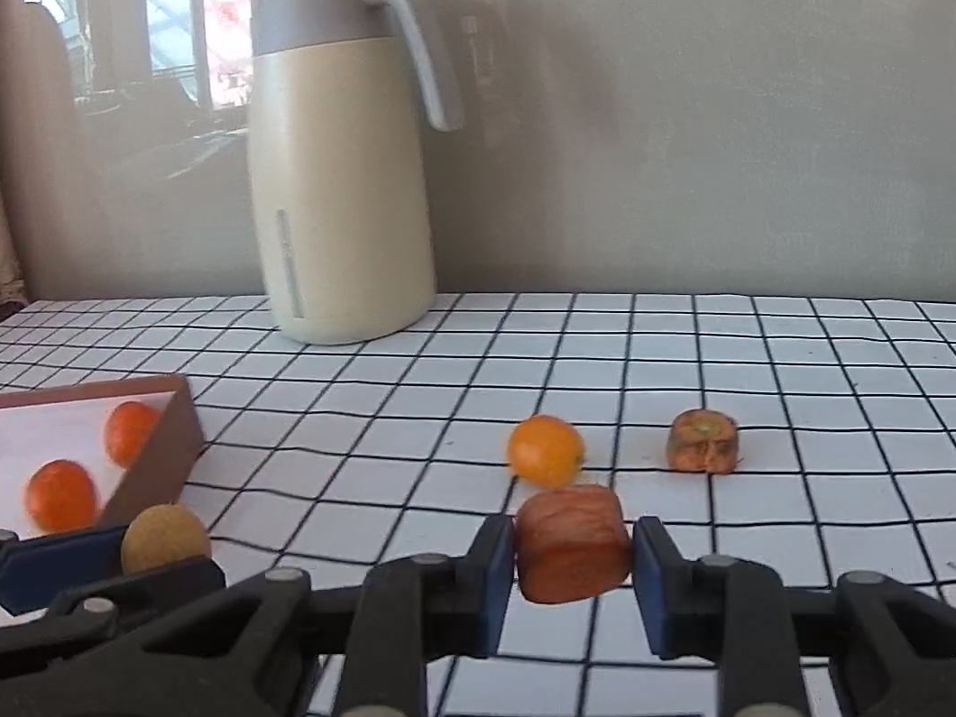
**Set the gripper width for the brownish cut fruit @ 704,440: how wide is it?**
About 34 mm, judging by the image.

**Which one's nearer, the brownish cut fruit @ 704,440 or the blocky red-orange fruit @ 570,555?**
the blocky red-orange fruit

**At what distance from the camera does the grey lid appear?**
Estimated at 375 mm.

